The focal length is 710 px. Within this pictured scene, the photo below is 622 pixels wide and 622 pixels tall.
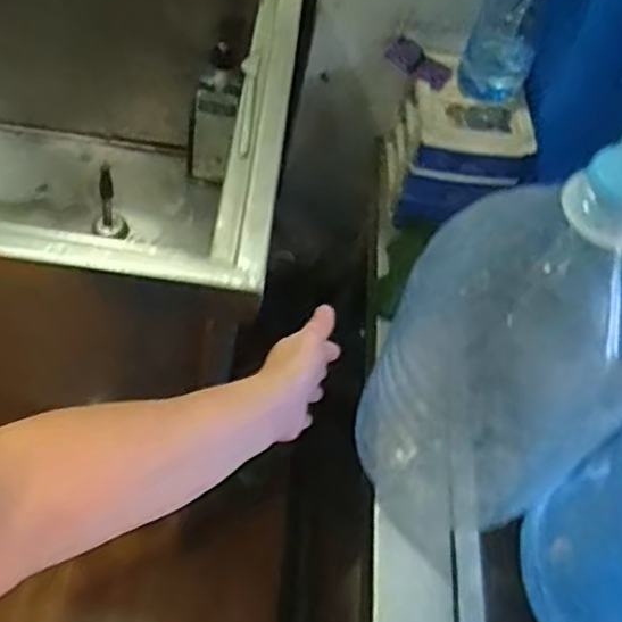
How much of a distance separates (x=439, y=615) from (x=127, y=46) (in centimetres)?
107.9

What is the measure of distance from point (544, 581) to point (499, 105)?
555 mm

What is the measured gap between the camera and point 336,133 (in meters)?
1.061

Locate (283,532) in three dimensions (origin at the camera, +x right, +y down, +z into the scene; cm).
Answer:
(-5.4, 40.7, 130.1)

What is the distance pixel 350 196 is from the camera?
1.128 m

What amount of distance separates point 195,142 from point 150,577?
2.555ft

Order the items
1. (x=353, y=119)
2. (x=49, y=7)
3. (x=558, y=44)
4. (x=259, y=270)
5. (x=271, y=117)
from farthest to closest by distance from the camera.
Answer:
(x=49, y=7) → (x=353, y=119) → (x=558, y=44) → (x=271, y=117) → (x=259, y=270)

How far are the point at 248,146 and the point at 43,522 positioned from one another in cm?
44.6

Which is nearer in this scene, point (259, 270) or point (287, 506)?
point (259, 270)

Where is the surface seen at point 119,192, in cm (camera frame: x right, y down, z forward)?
(-31.5, -19.4, 113.3)

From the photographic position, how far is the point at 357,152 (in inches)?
42.76

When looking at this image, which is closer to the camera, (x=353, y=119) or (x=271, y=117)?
(x=271, y=117)

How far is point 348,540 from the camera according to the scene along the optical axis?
1.292m

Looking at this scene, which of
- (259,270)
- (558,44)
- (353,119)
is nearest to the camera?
(259,270)

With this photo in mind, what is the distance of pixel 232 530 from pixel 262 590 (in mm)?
125

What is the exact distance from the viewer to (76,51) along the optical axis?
1256 millimetres

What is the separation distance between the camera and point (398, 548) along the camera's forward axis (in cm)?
73.9

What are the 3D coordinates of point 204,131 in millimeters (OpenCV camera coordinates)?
(-170, -282, 1101)

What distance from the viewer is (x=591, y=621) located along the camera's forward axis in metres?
0.709

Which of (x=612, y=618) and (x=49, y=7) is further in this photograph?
(x=49, y=7)

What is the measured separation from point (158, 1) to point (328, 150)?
18.05 inches

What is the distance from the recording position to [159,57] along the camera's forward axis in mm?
1321

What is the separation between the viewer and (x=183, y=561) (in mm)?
1279
